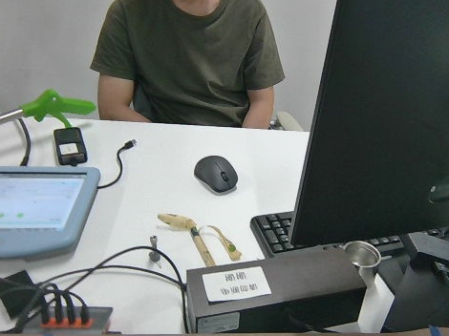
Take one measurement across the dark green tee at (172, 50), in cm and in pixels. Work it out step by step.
True span ≈ 49.8 cm
Edges: (96, 47), (278, 55)
Span in pixels = sqrt((278 - 96)^2 + (55 - 47)^2) = 182 px
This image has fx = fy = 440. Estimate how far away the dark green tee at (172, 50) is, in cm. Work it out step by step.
Depth = focal length * true span / span in pixels = 440 * 49.8 / 182 = 120.4 cm
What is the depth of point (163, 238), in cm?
72.3
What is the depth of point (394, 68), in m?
0.425
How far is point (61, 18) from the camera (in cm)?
204.2
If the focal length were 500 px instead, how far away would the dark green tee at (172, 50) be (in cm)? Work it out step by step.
Depth = focal length * true span / span in pixels = 500 * 49.8 / 182 = 136.8 cm
